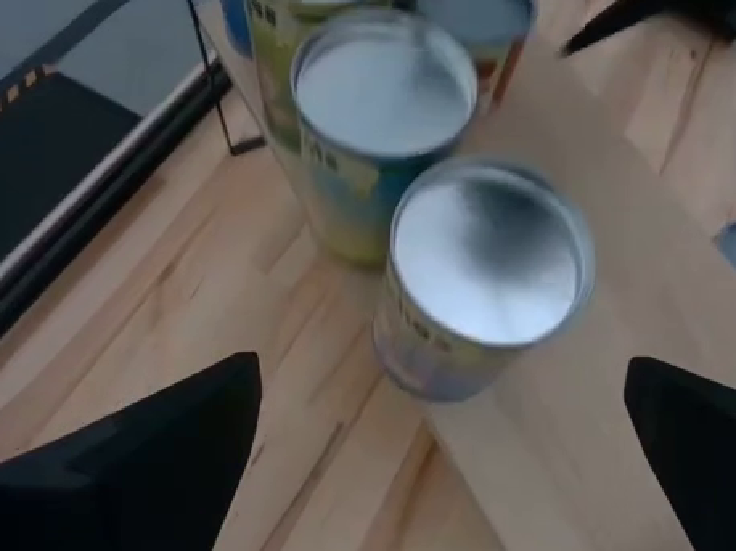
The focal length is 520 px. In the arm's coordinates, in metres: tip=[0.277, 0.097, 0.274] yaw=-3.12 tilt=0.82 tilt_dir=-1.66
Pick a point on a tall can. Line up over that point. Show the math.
Tall can: pixel (489, 42)
Spot straight below the gripper: (377, 505)
Offset right in the picture ≈ 0.037 m
Offset up in the picture ≈ 0.193 m
Picture right, in the arm's axes = (cos(yaw), sin(yaw)) = (cos(-3.12), sin(-3.12)) = (-1.000, -0.022)
Picture up, in the arm's axes = (-sin(yaw), cos(yaw)) = (0.022, -1.000)
Move = offset right × picture right + offset up × picture up = 0.037 × (-1.000, -0.022) + 0.193 × (0.022, -1.000) = (-0.033, -0.194) m
New position = tip + move = (0.277, 0.097) + (-0.033, -0.194) = (0.244, -0.097) m
Distance to move = √((-0.033)² + (-0.194)²) = 0.197 m
Already lined up (within 0.02 m)? 0.197 ≥ 0.02, so no
